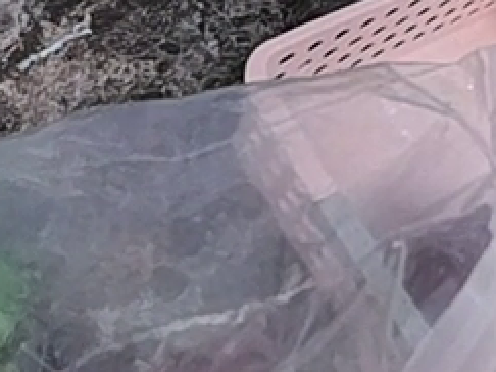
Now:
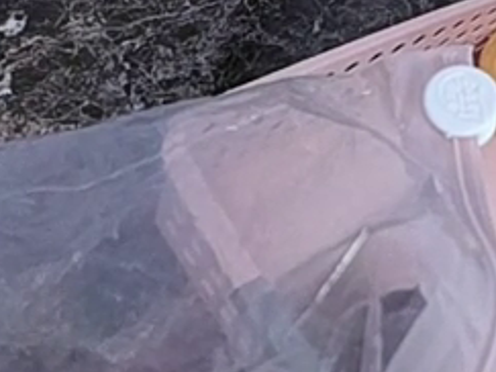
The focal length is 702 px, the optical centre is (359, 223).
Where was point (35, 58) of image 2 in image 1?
[113, 0]
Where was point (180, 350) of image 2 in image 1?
[258, 266]
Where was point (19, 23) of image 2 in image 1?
out of view
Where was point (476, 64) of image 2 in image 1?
out of view
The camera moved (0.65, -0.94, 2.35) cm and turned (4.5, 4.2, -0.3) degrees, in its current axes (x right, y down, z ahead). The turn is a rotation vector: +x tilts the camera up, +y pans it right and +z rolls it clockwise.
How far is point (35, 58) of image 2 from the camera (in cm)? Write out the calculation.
Same point in image 1: (113, 0)
Lens distortion: too large to triangulate
Depth ≈ 31.2 cm
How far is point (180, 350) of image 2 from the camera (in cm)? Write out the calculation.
Same point in image 1: (258, 266)
Lens distortion: too large to triangulate
Depth ≈ 28.4 cm
